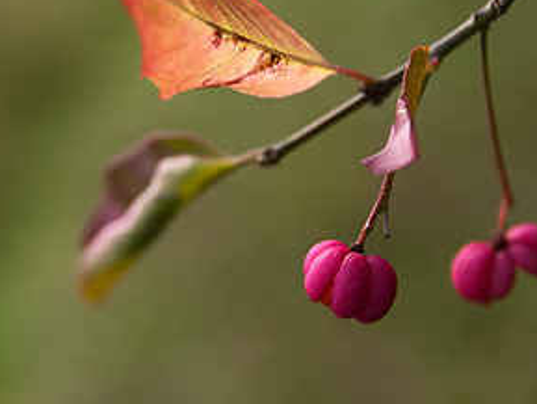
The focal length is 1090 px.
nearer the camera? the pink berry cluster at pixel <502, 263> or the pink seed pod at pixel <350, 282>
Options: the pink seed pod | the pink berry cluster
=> the pink seed pod
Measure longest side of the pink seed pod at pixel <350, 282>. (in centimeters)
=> 1.2 centimeters
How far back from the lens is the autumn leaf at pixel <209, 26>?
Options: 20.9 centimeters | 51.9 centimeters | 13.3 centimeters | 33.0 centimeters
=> 13.3 centimeters
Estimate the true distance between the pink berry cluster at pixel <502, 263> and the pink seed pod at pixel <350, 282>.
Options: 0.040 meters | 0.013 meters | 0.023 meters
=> 0.040 meters
